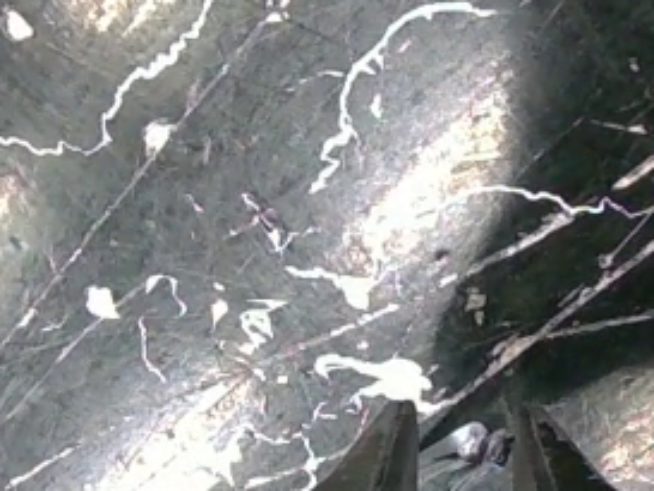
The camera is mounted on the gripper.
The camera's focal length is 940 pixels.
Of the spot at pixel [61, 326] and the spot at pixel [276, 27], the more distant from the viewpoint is the spot at pixel [61, 326].
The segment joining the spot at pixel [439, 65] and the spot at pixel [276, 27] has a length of 0.025 meters.
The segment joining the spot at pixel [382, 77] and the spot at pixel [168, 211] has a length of 0.045 meters.
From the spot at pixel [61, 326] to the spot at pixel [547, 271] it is 0.092 meters.
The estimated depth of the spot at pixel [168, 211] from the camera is 0.162 meters.
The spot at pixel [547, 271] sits 0.141 meters from the camera.
